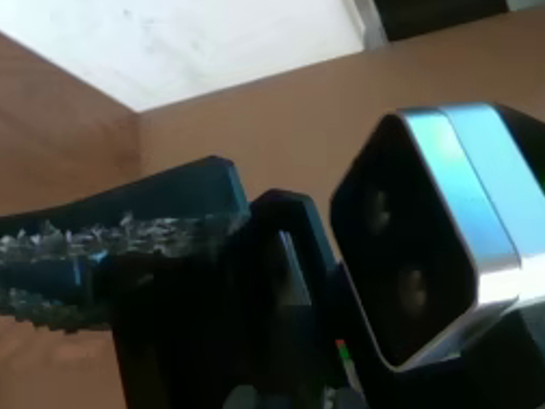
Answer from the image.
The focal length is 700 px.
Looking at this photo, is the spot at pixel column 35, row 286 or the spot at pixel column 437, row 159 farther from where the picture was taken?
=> The spot at pixel column 35, row 286.
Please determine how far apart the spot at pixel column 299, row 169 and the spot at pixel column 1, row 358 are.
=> Roughly 18.6 inches.
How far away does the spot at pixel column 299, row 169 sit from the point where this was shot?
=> Roughly 38.8 inches.
